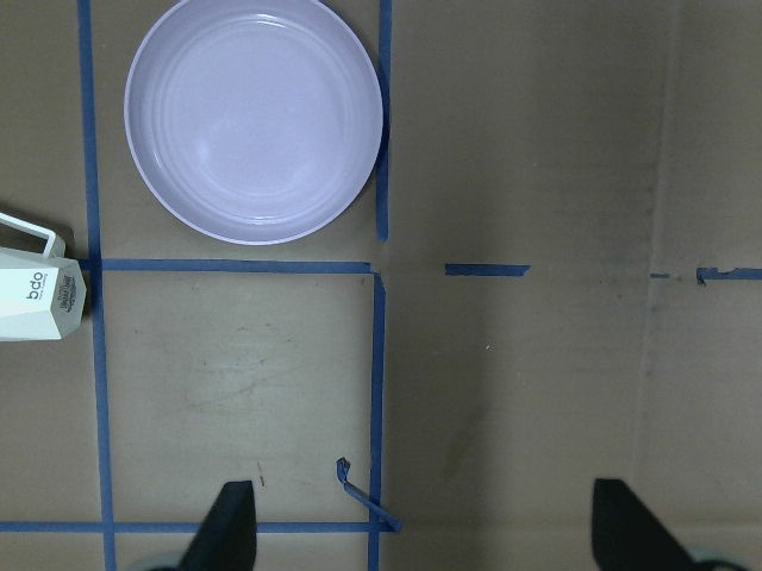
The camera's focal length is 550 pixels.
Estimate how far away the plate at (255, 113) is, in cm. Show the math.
Real size ≈ 20.1 cm
Edge pixels: (125, 122), (381, 122)
Apparent size = 381 - 125 = 256 px
Depth = focal length × real size / apparent size = 550 × 20.1 / 256 = 43.2 cm
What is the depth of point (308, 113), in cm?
45.1
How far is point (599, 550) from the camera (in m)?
0.142
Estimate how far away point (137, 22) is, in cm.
44.0
